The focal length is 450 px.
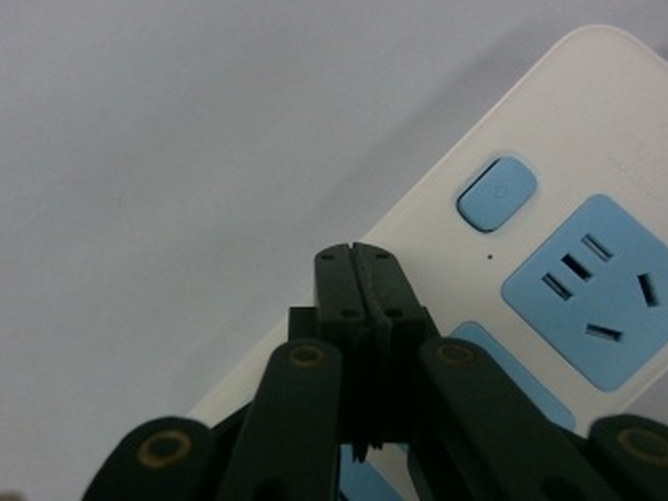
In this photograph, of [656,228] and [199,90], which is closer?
[656,228]

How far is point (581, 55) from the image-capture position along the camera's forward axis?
0.366ft

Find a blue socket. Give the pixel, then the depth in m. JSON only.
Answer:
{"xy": [606, 289], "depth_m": 0.106}

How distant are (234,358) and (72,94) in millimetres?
111

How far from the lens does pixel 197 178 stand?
15.1 cm

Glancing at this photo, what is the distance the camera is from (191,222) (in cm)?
15.0

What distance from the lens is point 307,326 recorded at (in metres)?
0.086

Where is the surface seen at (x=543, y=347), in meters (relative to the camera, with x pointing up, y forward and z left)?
(-0.023, 0.107, -0.049)

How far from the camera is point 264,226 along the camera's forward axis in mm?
147

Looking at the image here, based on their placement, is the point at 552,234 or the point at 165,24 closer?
the point at 552,234

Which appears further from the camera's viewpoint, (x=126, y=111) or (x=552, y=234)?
(x=126, y=111)

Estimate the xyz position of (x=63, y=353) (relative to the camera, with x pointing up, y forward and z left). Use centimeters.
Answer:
(-3.5, 15.0, 9.2)

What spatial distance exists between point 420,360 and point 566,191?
65 mm

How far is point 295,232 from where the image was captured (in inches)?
5.76

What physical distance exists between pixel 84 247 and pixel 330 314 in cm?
11.4

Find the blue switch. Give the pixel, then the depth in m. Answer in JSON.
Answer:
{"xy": [497, 193], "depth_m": 0.109}

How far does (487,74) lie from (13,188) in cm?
16.7

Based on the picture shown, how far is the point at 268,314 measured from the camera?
0.475 feet

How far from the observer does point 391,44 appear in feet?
0.486
